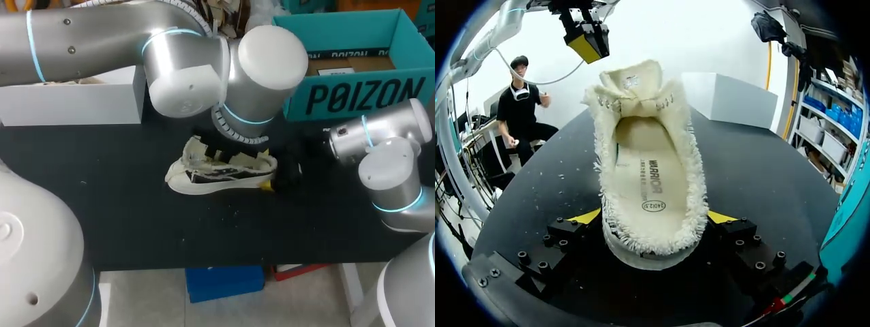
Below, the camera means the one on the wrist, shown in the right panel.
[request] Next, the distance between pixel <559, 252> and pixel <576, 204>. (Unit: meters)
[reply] roughly 0.078 m
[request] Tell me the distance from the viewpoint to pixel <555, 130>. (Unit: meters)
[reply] Looks like 1.122 m.
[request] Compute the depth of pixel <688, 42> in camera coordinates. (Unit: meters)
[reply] Estimated at 1.085 m.
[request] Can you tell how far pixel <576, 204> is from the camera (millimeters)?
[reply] Pixel <576, 204> sits about 124 mm away.
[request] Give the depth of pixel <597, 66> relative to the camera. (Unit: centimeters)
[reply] Maybe 113.7 cm.
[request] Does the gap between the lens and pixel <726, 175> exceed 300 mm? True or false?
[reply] false
